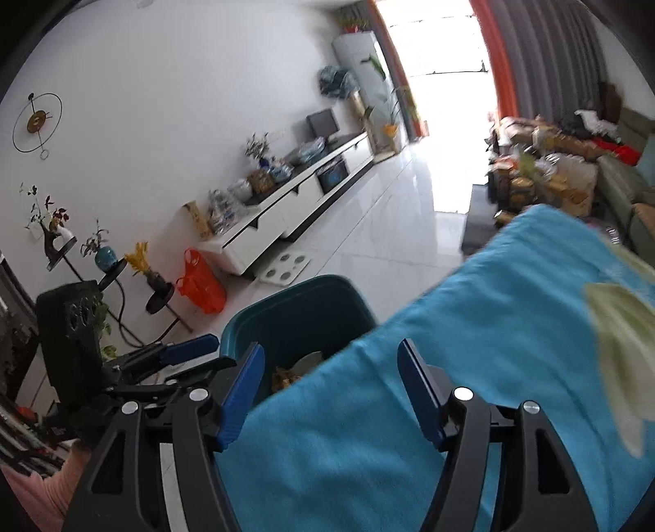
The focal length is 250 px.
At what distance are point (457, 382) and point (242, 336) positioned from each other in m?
0.30

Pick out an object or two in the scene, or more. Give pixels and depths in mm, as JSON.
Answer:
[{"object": "blue cloth", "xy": [470, 348], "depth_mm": 158}, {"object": "white scale", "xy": [284, 268], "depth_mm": 1613}, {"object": "orange plastic bag", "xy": [202, 281], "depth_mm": 1410}, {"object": "bin", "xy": [294, 310], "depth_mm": 374}, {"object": "white TV cabinet", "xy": [287, 208], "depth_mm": 1713}]

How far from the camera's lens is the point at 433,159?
7.469 ft

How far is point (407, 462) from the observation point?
120 mm

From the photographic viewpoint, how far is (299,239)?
6.030ft

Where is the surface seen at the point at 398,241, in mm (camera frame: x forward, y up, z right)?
(1461, 256, 405)

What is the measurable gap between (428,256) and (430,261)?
0.05m

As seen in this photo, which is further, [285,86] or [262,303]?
[285,86]

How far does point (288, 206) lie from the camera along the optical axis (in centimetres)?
172.4

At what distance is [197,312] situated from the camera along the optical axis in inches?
62.22

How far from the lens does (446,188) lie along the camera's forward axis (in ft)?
5.79

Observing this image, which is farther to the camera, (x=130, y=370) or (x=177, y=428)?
(x=130, y=370)

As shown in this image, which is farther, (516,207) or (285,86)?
(285,86)

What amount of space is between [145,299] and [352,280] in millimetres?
1305

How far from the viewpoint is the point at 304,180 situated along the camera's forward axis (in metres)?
1.80

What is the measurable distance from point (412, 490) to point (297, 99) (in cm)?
266.6

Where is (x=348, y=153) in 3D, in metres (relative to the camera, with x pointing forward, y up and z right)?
(2.156, 1.236, 0.171)

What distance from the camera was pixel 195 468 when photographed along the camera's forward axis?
45 mm
